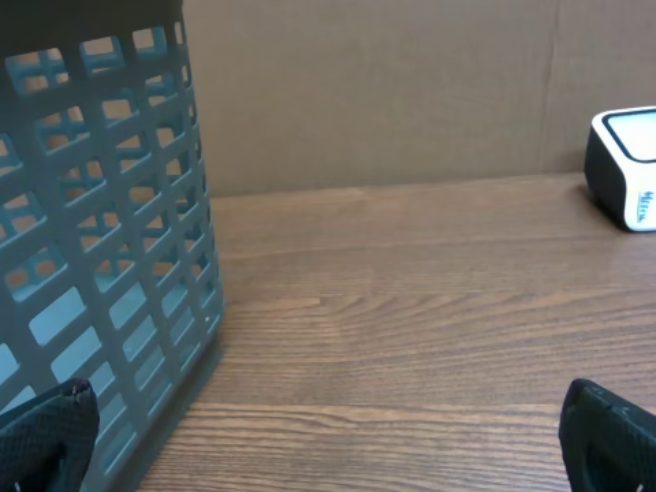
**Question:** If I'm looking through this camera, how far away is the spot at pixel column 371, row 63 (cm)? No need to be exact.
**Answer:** 55 centimetres

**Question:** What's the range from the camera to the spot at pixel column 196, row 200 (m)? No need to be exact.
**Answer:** 0.29 metres

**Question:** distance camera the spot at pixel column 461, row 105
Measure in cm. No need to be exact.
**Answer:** 56 centimetres

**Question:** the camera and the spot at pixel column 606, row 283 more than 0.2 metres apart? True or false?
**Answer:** true

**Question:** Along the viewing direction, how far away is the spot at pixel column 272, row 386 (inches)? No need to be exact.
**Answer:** 13 inches

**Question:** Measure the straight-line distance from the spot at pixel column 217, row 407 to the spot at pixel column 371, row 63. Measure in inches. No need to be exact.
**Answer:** 17 inches

